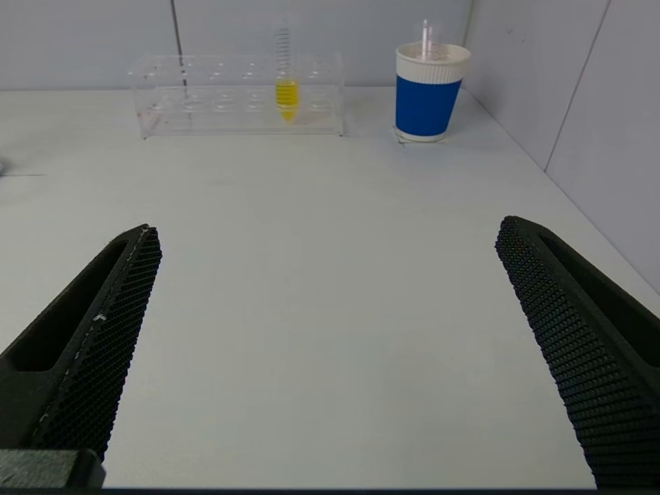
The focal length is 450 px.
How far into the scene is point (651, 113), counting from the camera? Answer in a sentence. Point (651, 113) is at a depth of 0.33 metres.
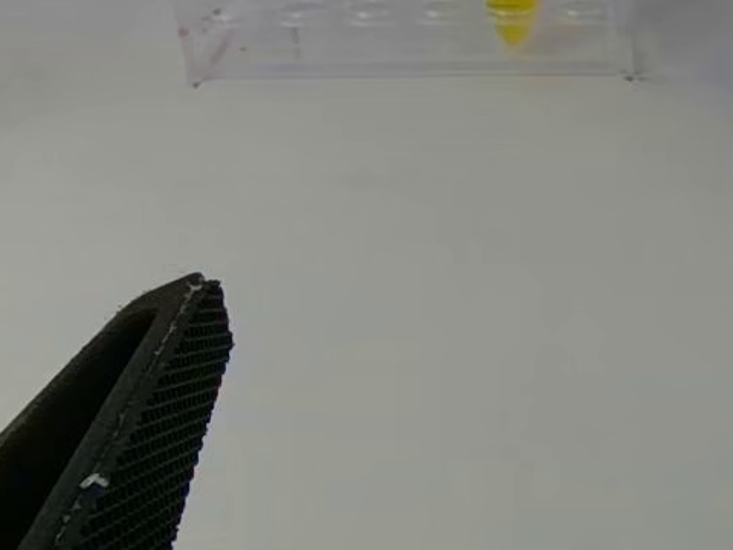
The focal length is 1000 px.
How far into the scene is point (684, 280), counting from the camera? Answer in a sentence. Point (684, 280) is at a depth of 0.36 metres.
